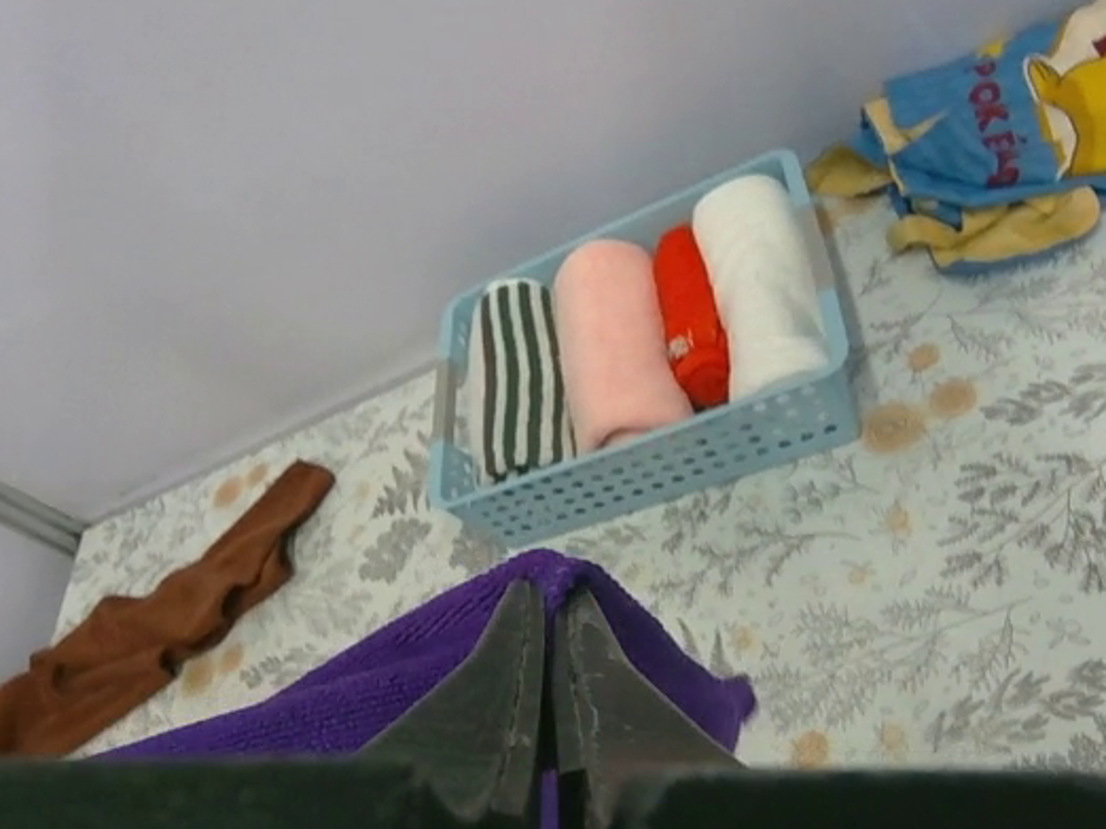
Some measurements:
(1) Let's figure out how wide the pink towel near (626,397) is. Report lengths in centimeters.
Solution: Approx. 7.0 centimeters
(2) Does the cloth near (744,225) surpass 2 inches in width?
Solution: Yes
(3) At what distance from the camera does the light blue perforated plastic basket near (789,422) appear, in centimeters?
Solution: Approx. 56.7 centimeters
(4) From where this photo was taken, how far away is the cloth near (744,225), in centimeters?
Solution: Approx. 61.6 centimeters
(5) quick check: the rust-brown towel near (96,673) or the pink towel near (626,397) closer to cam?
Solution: The pink towel
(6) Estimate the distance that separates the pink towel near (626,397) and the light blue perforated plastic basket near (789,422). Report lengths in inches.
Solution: Approx. 4.1 inches
